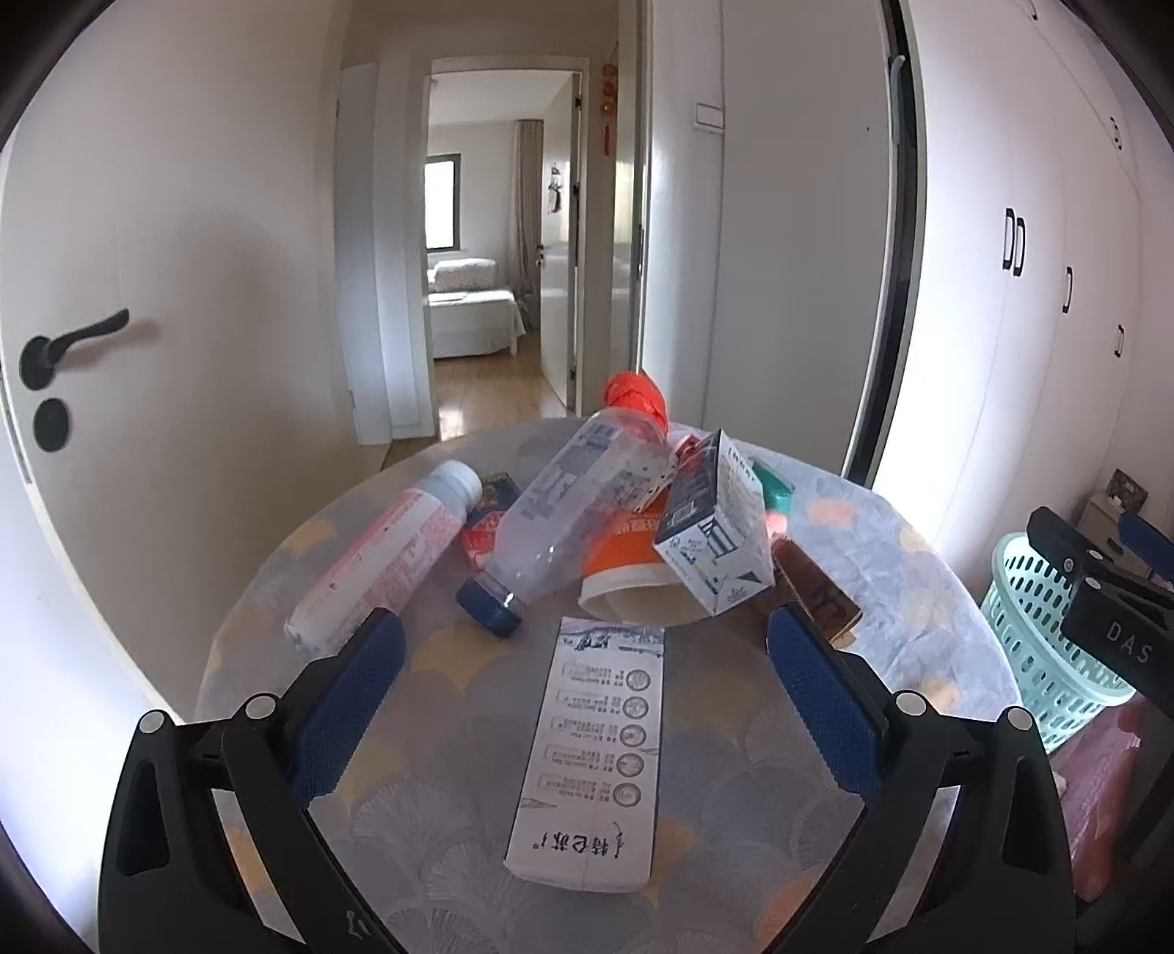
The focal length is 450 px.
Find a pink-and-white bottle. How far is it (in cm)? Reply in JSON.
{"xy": [381, 556], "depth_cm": 23.3}
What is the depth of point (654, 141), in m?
0.784
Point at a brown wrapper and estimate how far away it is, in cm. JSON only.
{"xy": [818, 598], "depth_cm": 24.0}
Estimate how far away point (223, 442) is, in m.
0.543
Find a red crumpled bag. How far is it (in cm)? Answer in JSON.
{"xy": [634, 393], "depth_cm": 42.9}
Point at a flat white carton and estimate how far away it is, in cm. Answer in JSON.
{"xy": [590, 748], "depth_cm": 16.2}
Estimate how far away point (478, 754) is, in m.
0.184
